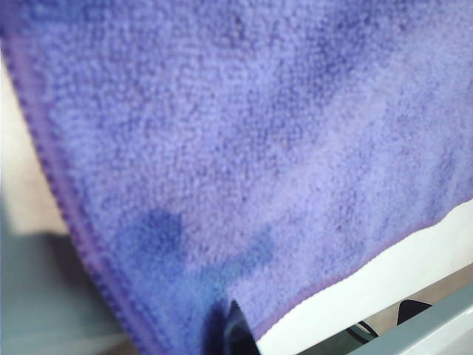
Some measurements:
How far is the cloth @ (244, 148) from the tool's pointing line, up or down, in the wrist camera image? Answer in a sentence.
Aligning the fingers with the cloth @ (244, 148), as seen in the wrist camera, takes a vertical move of 4.3 centimetres up.
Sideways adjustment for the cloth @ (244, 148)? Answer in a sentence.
The horizontal offset in the image from the tool tip to the cloth @ (244, 148) is 0.9 centimetres right.
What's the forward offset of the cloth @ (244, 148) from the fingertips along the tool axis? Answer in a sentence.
Counting only the direction the gripper points, the cloth @ (244, 148) is ahead of the jaw tips by 1.7 centimetres.
